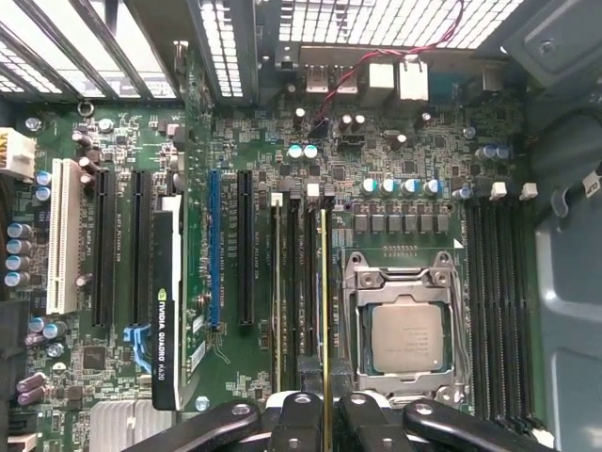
range to the processor socket at <406, 333>: 222 millimetres
measured depth of the surface at <213, 280>: 213 millimetres
the surface at <297, 414> distance from lens: 104 millimetres
camera range to the surface at <238, 396>: 218 millimetres
estimated depth of the surface at <517, 119>: 247 millimetres
3D dist the surface at <393, 311> to the processor socket at <406, 333>: 16 millimetres
camera range to the surface at <560, 224>: 227 millimetres
the surface at <35, 126> z-depth: 219 millimetres
